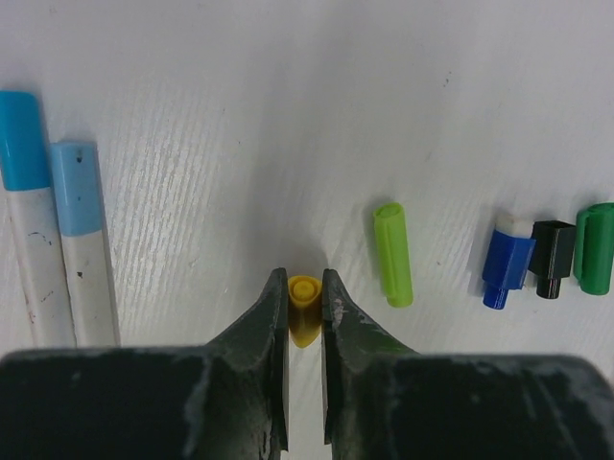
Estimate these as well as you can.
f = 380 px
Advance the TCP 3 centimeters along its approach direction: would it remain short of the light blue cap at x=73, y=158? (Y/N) N
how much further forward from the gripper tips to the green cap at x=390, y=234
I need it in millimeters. 9 millimeters
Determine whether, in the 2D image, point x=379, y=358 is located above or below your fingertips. below
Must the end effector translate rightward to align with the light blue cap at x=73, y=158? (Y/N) N
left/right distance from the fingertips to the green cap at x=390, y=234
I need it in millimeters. 32 millimeters to the right
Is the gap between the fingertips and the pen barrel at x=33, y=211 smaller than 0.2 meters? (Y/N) Y
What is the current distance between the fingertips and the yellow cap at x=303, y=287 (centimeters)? 1.3 centimeters
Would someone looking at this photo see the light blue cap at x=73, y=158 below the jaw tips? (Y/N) N
